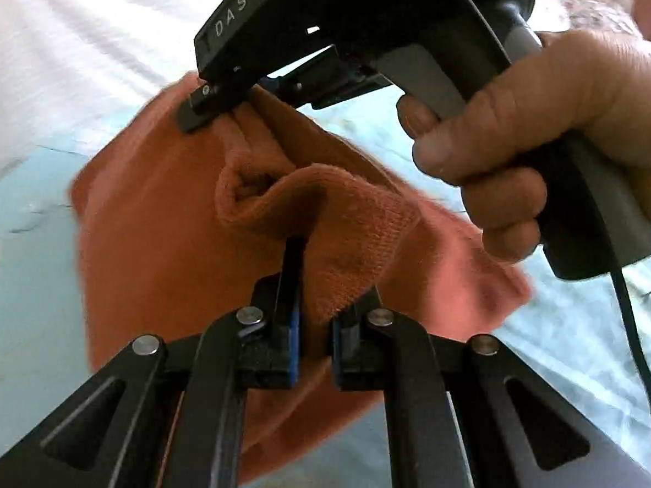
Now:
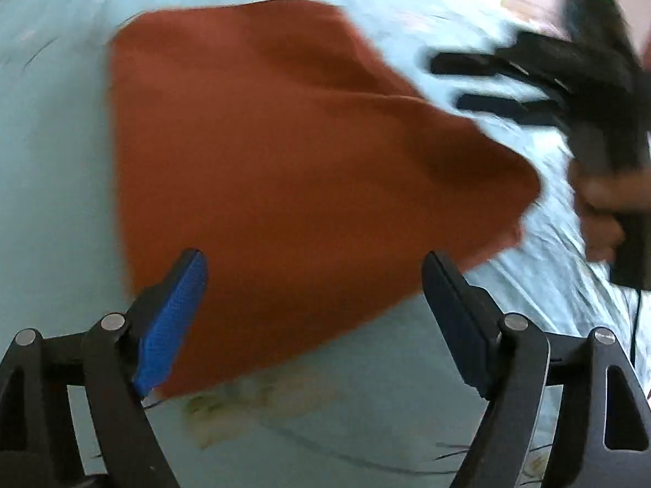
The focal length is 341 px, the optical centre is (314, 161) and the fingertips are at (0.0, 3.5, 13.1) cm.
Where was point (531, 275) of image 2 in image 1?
[552, 331]
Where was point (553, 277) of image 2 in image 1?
[584, 320]
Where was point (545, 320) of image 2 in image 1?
[576, 378]
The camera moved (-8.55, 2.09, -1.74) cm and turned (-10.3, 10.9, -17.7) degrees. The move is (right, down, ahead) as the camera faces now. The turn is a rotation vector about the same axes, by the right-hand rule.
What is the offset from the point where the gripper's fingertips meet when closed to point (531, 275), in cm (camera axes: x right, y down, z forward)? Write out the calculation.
In image 1: (552, 331)
Lens distortion: too large to triangulate
Estimated depth ≈ 20.8 cm
Right of the camera ≈ 16.3 cm
Down from the camera ≈ 8.6 cm
From the fingertips = (right, down, depth) - fingertips = (16.3, 8.6, 20.8) - (0.0, 3.5, 13.1) = (16.3, 5.1, 7.7) cm
Between the fingers? no
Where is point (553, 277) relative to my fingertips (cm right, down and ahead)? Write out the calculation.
In image 1: (584, 320)
Lens distortion: too large to triangulate
Estimated depth ≈ 21.0 cm
Right of the camera ≈ 18.9 cm
Down from the camera ≈ 9.2 cm
From the fingertips = (right, down, depth) - fingertips = (18.9, 9.2, 21.0) - (0.0, 3.5, 13.1) = (18.9, 5.7, 7.9) cm
Between the fingers? no
